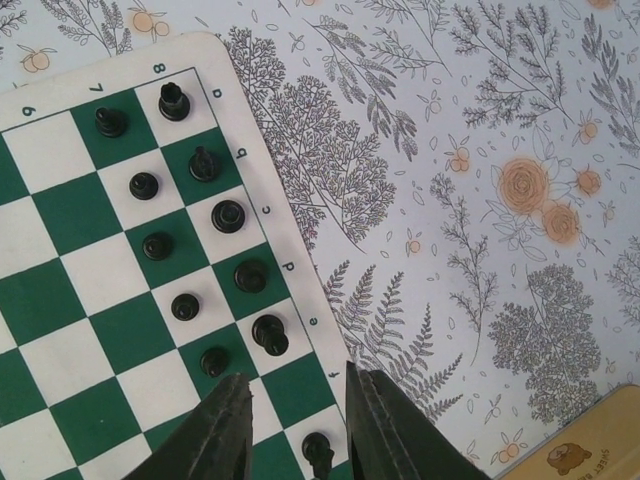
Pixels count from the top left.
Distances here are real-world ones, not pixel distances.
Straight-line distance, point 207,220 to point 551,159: 10 inches.
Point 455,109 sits 12 inches from the camera.
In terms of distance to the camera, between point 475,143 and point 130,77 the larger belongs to point 475,143.
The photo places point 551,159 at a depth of 12 inches.
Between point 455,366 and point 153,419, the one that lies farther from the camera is point 455,366.
